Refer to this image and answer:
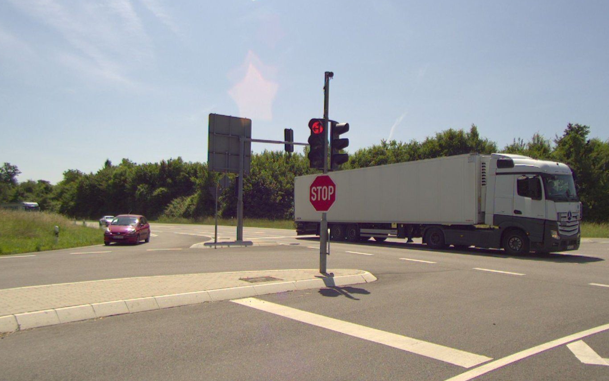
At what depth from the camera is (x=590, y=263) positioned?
13.8 meters

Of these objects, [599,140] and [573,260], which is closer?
[573,260]

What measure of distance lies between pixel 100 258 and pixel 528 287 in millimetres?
11666

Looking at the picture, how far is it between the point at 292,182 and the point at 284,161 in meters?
35.9

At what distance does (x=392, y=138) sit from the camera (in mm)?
64612

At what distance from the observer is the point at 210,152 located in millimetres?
23608

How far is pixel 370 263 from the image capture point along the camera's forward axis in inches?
519

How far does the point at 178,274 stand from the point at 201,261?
3644mm

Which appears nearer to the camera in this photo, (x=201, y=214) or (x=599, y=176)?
(x=599, y=176)

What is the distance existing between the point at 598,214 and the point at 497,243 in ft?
122

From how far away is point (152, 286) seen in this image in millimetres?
7650

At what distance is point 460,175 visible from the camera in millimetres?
19312

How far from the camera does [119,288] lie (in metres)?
7.35

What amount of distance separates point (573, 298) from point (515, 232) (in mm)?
9778

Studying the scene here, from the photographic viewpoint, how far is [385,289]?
876 centimetres

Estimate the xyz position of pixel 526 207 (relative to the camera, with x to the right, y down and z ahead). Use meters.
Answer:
(8.34, 0.65, 17.13)

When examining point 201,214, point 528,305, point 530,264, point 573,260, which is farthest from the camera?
point 201,214

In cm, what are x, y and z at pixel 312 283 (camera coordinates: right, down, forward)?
(16, 189, 926)

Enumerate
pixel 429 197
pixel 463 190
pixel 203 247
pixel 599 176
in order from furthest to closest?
pixel 599 176
pixel 429 197
pixel 463 190
pixel 203 247

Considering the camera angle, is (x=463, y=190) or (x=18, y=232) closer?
(x=463, y=190)

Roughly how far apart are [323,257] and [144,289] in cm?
784

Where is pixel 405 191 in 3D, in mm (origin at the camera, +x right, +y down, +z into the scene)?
(4848, 66, 21688)

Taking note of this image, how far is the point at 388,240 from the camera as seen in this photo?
77.2 ft
